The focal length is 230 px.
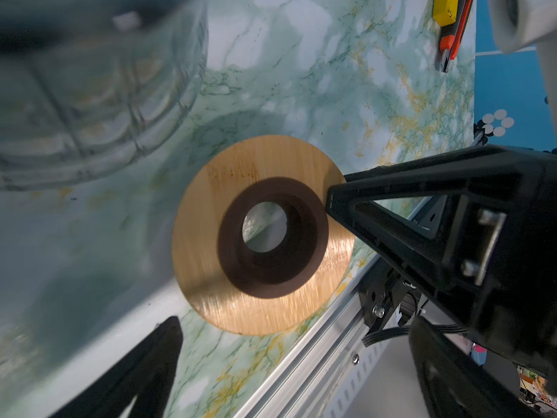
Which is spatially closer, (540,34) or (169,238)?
(540,34)

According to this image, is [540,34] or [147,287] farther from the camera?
[147,287]

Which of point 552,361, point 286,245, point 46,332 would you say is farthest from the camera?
point 286,245

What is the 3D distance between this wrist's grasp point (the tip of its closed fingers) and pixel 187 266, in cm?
5.2

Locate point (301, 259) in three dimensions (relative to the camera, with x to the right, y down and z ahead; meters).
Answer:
(0.014, 0.026, 0.134)

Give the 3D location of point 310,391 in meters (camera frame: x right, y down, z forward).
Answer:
(0.029, 0.148, 0.213)

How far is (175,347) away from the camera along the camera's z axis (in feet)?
0.312

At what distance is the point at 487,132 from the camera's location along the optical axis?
408 millimetres

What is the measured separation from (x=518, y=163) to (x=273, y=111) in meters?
0.117

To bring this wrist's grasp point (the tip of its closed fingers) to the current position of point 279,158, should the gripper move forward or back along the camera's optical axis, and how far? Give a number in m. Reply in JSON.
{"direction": "forward", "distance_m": 0.018}

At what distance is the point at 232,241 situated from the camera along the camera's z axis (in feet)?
0.375

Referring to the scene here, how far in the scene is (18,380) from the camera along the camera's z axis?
100 millimetres

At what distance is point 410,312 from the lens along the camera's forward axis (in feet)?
0.953

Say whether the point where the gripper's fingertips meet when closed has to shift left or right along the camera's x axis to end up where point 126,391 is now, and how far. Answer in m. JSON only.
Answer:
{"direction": "left", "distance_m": 0.045}

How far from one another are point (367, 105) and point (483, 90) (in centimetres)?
36.3

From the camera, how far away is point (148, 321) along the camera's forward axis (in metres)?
0.123

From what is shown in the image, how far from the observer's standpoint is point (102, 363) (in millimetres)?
115

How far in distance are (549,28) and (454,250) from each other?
0.081 metres

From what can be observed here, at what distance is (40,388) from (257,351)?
10.7cm

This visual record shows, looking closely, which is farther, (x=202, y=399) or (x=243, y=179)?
(x=202, y=399)

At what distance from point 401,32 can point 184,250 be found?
25.6 cm

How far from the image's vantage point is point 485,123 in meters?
0.404

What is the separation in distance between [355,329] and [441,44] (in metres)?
0.315

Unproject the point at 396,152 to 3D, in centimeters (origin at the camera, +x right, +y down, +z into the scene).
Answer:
(12.5, -5.6, 23.6)

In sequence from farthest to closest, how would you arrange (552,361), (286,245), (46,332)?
(286,245) → (46,332) → (552,361)

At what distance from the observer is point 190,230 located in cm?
10.7

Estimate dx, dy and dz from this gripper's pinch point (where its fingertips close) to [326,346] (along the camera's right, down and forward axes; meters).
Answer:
(0.039, 0.072, 0.121)
